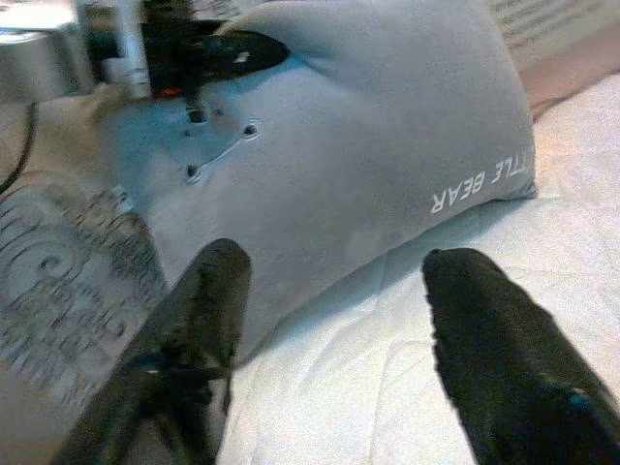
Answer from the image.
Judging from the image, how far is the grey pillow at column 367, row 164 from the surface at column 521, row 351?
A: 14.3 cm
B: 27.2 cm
B
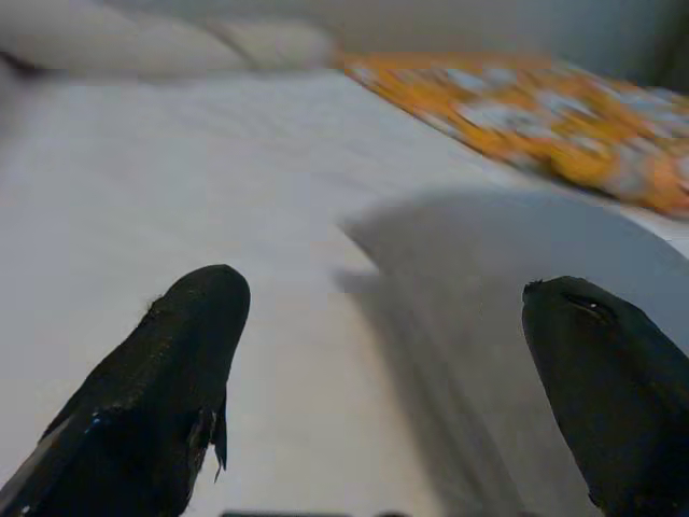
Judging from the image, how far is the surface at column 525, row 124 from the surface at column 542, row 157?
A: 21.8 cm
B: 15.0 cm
A
